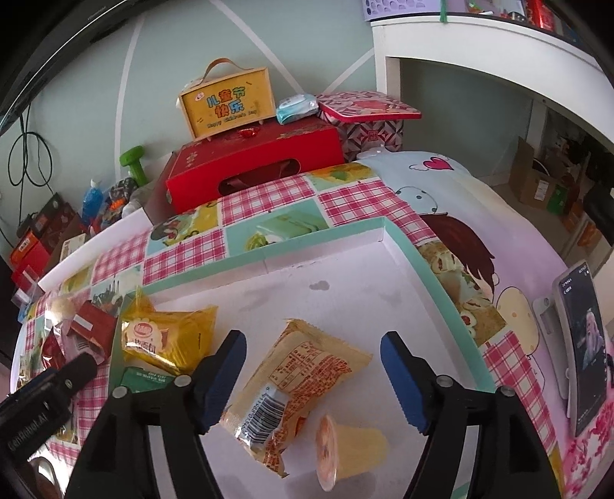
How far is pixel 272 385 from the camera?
4.62 inches

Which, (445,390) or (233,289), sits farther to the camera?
(233,289)

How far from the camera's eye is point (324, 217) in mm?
265

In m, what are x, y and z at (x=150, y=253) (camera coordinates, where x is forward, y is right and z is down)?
(0.266, -0.218, -0.023)

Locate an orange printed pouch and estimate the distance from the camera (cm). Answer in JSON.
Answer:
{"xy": [302, 380], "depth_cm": 11.8}

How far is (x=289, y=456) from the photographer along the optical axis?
0.398 ft

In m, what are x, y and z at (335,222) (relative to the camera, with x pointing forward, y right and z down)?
(0.259, 0.027, -0.053)

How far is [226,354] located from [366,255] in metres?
0.165

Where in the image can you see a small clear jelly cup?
[345, 449]

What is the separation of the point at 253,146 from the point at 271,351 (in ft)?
1.169

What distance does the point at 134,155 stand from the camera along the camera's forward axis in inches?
16.20

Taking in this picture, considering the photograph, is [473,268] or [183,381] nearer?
[183,381]

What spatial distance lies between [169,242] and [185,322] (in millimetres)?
171

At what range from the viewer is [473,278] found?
0.597 feet

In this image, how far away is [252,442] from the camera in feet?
0.329

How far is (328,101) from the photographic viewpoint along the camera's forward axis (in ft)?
1.379

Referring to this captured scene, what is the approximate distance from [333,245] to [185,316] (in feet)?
0.470

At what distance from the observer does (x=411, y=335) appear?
163 millimetres

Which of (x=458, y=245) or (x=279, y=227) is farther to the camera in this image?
(x=279, y=227)
